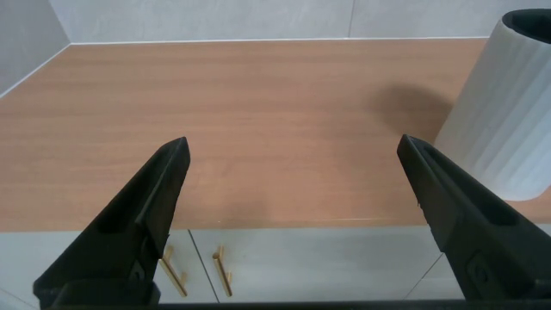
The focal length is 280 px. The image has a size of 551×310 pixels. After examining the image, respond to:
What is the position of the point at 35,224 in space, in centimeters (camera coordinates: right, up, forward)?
(-31.3, -9.0, 35.9)

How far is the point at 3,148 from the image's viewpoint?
0.47 metres

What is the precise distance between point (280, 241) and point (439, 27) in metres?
0.78

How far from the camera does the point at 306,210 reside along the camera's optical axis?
37.2 cm

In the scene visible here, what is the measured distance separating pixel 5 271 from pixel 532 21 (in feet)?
2.72

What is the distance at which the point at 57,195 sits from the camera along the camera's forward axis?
1.288 feet

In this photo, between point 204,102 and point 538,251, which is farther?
point 204,102

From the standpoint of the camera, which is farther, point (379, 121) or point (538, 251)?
point (379, 121)

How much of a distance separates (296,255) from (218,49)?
23.00 inches

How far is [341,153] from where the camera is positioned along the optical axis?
45.7cm

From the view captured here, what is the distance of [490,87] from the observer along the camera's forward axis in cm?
33.5

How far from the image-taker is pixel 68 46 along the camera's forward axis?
78.8cm

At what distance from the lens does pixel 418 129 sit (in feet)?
1.65

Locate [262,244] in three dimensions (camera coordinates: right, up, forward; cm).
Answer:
(-2.0, -12.9, 40.9)

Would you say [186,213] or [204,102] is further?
[204,102]

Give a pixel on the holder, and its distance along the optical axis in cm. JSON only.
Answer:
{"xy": [504, 103], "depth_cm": 32.3}

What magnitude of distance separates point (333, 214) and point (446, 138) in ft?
0.72

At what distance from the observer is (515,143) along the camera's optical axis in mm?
332
